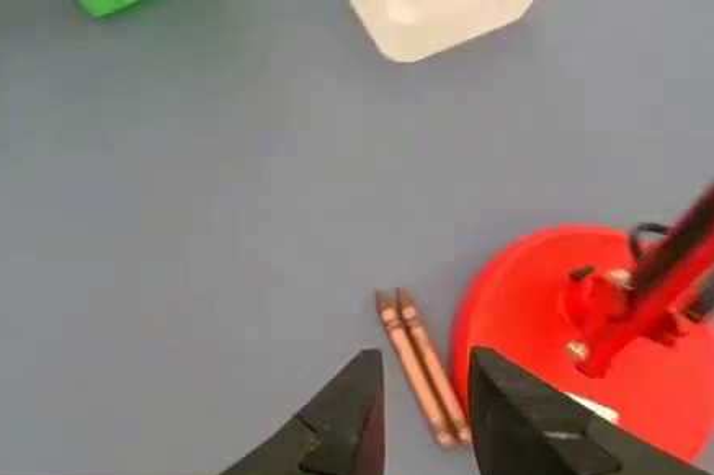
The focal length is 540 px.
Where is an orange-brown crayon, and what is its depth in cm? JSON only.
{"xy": [384, 307], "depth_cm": 29.5}
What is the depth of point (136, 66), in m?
0.324
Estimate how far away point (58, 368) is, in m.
0.276
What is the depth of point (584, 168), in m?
0.336
